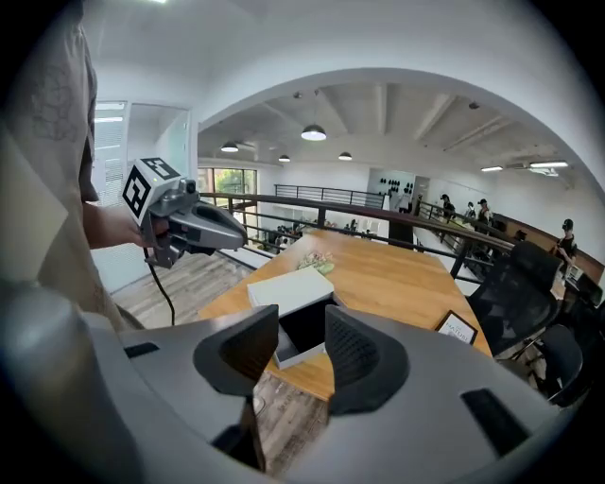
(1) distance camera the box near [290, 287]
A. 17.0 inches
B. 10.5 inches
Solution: A.
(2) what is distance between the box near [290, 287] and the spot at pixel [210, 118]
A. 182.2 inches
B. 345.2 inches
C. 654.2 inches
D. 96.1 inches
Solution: D.
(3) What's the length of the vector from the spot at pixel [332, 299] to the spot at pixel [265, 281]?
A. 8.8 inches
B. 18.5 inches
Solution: A.
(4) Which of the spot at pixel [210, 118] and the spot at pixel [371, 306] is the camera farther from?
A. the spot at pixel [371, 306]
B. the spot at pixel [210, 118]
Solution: B.
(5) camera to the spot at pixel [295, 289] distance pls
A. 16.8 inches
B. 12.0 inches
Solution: A.
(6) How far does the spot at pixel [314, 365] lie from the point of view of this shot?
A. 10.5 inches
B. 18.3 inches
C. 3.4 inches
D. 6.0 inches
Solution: A.
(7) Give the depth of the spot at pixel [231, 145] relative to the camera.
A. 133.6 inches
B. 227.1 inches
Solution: A.
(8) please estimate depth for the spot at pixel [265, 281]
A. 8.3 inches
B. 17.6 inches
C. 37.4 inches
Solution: B.
